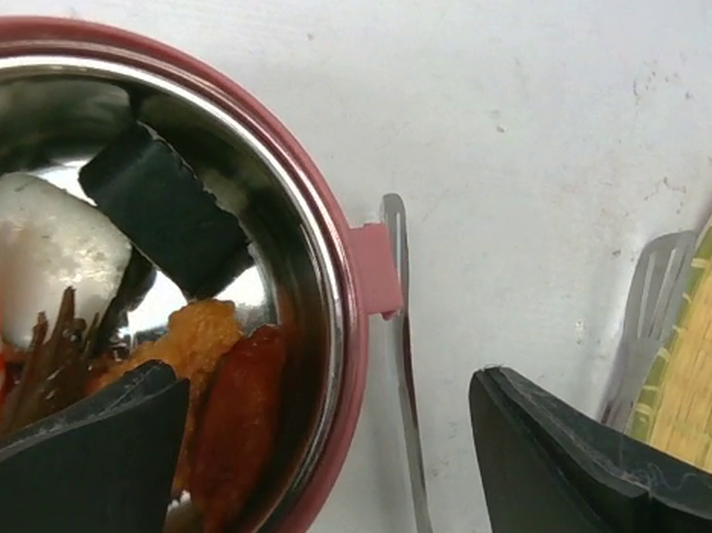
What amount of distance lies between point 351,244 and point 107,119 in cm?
7.2

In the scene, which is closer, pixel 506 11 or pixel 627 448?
pixel 627 448

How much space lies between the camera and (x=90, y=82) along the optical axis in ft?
0.52

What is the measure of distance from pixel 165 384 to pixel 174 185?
53 mm

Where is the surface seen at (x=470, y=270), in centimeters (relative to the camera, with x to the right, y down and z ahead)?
(5.6, 0.2, 32.7)

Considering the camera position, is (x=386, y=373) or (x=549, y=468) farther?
(x=386, y=373)

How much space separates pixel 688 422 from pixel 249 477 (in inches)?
9.79

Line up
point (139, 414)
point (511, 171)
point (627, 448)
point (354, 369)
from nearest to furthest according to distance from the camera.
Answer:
point (627, 448), point (139, 414), point (354, 369), point (511, 171)

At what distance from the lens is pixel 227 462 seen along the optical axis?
17.5 cm

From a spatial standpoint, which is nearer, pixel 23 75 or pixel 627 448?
pixel 627 448

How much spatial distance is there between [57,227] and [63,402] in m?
0.04

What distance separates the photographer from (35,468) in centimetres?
8.2

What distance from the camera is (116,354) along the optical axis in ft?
0.58

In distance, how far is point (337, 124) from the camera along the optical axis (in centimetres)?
32.4

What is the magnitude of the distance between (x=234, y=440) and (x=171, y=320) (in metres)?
0.04

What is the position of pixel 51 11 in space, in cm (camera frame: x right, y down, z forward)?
(-14.3, -11.9, 30.8)

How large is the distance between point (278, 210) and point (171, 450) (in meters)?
0.06

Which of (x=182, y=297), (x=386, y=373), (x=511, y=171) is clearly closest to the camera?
(x=182, y=297)

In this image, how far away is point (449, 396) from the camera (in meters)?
0.32

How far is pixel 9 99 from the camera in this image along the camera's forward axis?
0.523 feet

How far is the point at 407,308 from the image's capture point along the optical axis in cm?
31.9

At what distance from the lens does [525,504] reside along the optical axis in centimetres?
10.9

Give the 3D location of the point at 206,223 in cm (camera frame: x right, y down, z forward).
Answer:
(-3.8, -1.1, 16.7)
